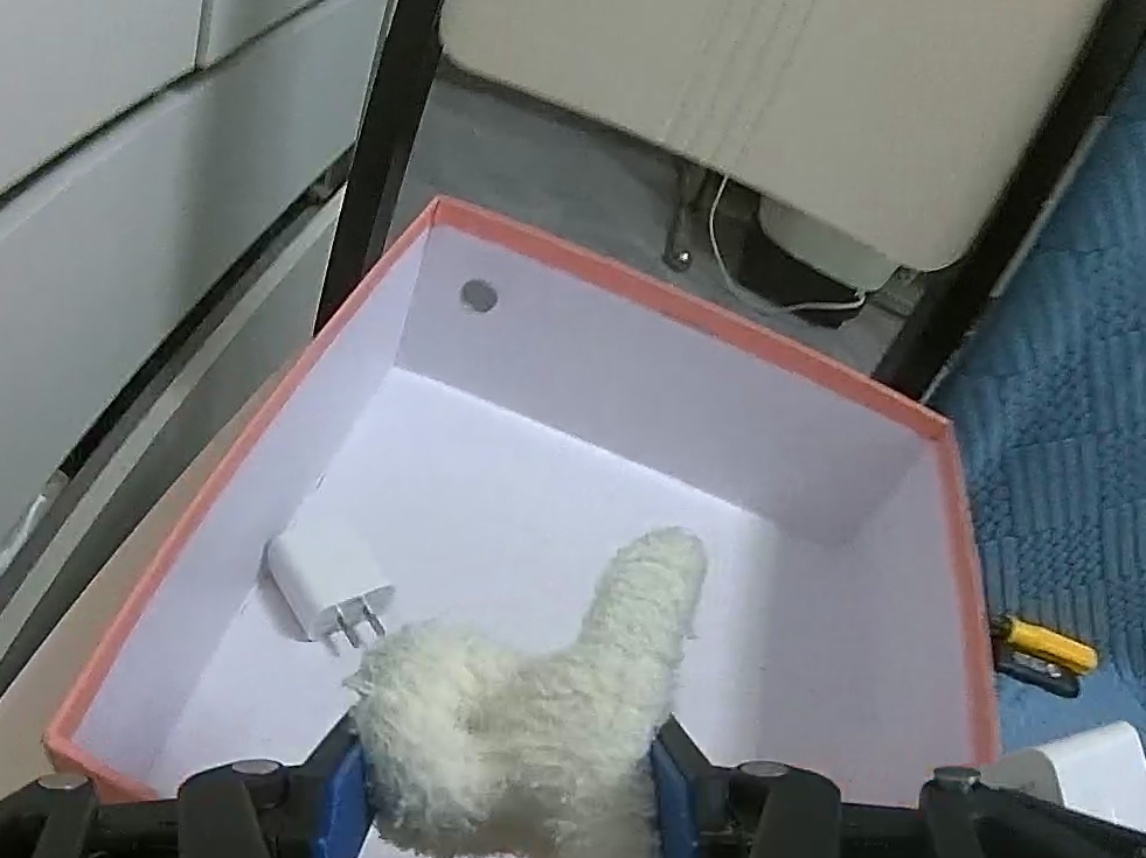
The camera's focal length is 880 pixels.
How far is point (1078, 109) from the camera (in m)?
0.33
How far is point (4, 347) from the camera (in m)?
0.39
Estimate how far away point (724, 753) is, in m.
0.41
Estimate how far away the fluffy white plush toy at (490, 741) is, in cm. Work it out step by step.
Physical size ≈ 4.6 cm
Edge pixels: (358, 736), (650, 749)
Size in the image = √((650 - 358)² + (749 - 736)²) = 292 px
Distance from the camera = focal length · physical size / size in the image = 880 · 4.6 / 292 = 13.9 cm
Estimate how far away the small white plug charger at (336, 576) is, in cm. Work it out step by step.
Physical size ≈ 4.3 cm
Edge pixels: (289, 607), (372, 555)
Size in the image = √((372 - 289)² + (607 - 555)²) = 98 px
Distance from the camera = focal length · physical size / size in the image = 880 · 4.3 / 98 = 38.6 cm
